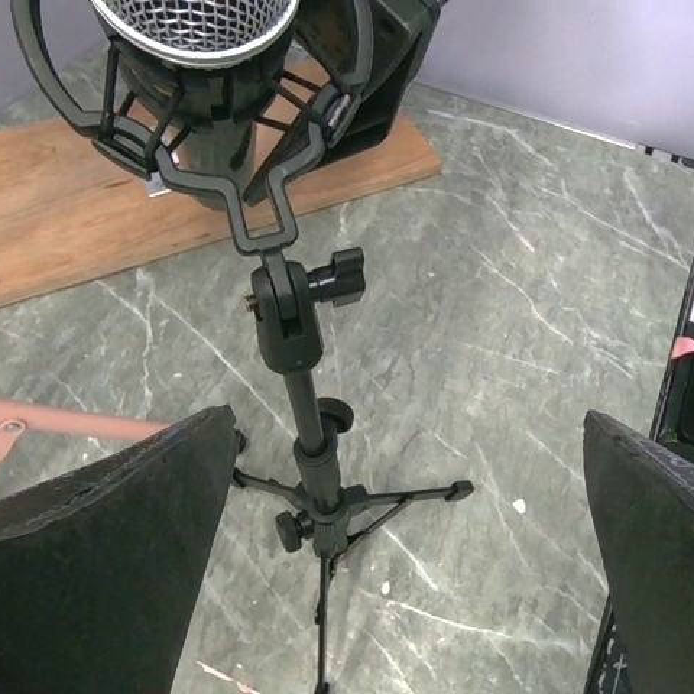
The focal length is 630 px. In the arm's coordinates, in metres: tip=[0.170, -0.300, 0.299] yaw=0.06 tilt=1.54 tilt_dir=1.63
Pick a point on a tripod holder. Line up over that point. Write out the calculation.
Tripod holder: at (324, 502)
Where the gripper would land: (397, 665)
Gap right in the image: about -0.039 m
Gap up in the image: about 0.052 m
Image right, in the arm's axes = (cos(yaw), sin(yaw)) = (cos(0.06), sin(0.06)) = (0.998, 0.060)
Image up, in the arm's axes = (-sin(yaw), cos(yaw)) = (-0.060, 0.998)
Move = gap right * image right + gap up * image up = -0.039 * (0.998, 0.060) + 0.052 * (-0.060, 0.998) = (-0.042, 0.050) m
Target = tip + move = (0.170, -0.300) + (-0.042, 0.050) = (0.128, -0.250) m
Length of the move = sqrt((-0.042)^2 + 0.050^2) = 0.065 m
Lined up to begin with (within 0.02 m)? 0.065 >= 0.02, so no
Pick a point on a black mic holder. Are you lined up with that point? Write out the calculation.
Black mic holder: at (363, 36)
Where the gripper would land: (397, 665)
Gap right in the image: about -0.022 m
Gap up in the image: about 0.156 m
Image right, in the arm's axes = (cos(yaw), sin(yaw)) = (cos(0.06), sin(0.06)) = (0.998, 0.060)
Image up, in the arm's axes = (-sin(yaw), cos(yaw)) = (-0.060, 0.998)
Move = gap right * image right + gap up * image up = -0.022 * (0.998, 0.060) + 0.156 * (-0.060, 0.998) = (-0.031, 0.154) m
Target = tip + move = (0.170, -0.300) + (-0.031, 0.154) = (0.139, -0.146) m
Length of the move = sqrt((-0.031)^2 + 0.154^2) = 0.157 m
Lined up (within 0.02 m)? 0.157 >= 0.02, so no
